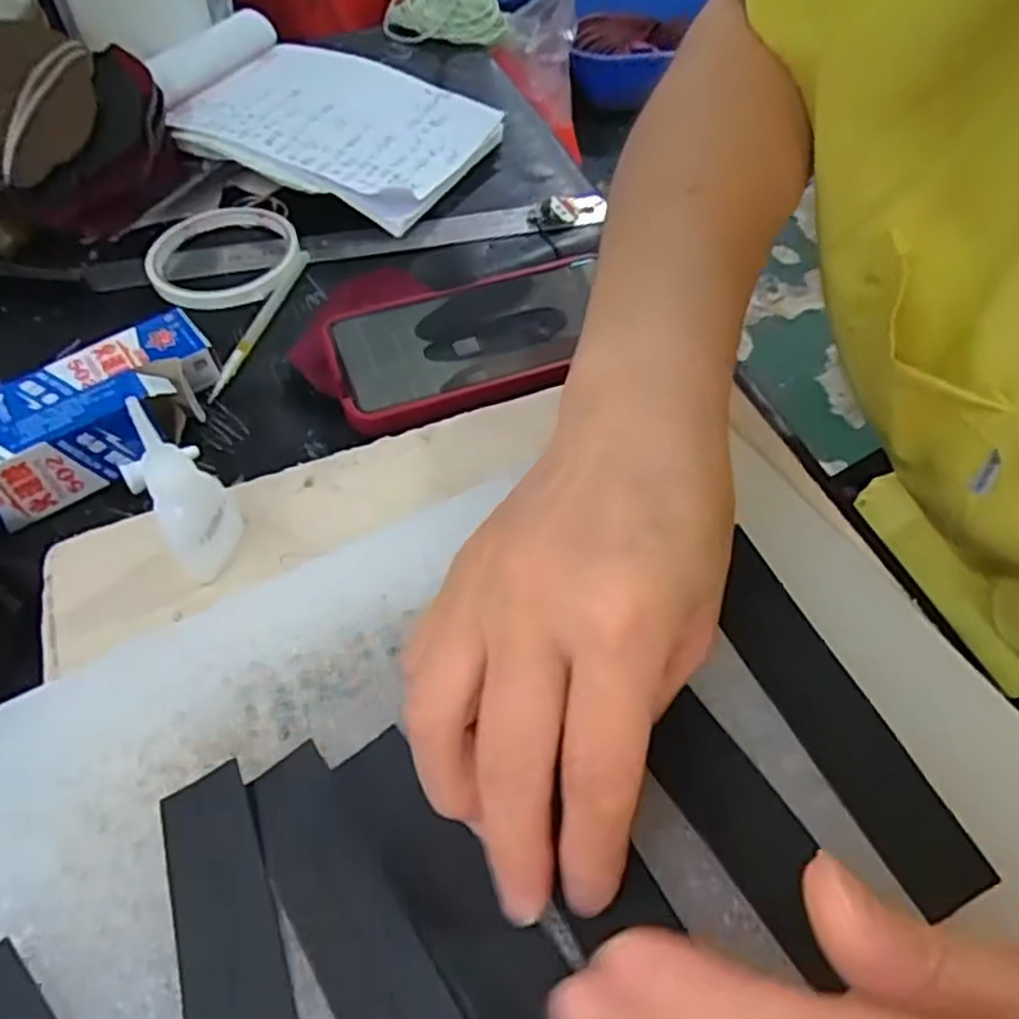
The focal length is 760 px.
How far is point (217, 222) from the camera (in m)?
0.45
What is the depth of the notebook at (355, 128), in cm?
50.1
